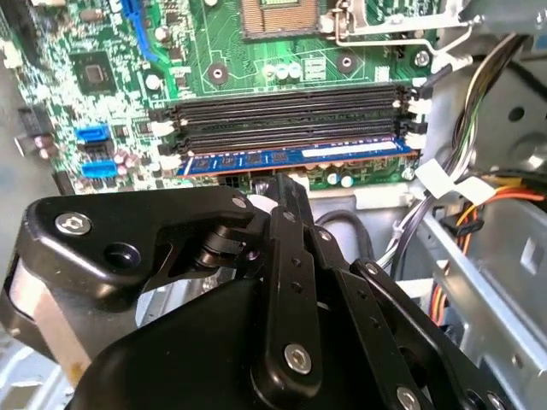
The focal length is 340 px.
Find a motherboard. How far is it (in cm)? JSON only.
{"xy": [149, 94], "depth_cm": 20.1}
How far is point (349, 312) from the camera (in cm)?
8.4
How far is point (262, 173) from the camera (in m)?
0.210
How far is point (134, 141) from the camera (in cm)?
21.6
